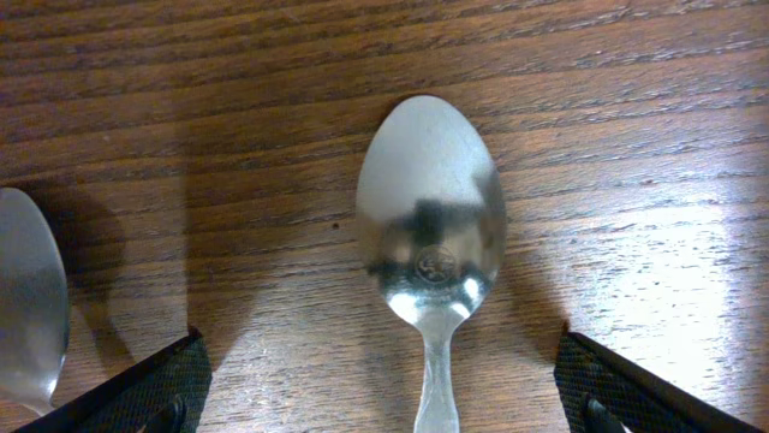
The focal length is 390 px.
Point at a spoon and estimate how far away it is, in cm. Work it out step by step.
Location: (430, 218)
Edge pixels: (365, 264), (500, 264)
Span in the image = 500 - 365 = 135 px
True span: about 2.7 cm
Distance from the camera = focal length * true span / span in the image = 390 * 2.7 / 135 = 7.8 cm
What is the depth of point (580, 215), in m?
0.083
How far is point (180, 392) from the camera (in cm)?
8.3
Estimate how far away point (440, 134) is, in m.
0.072
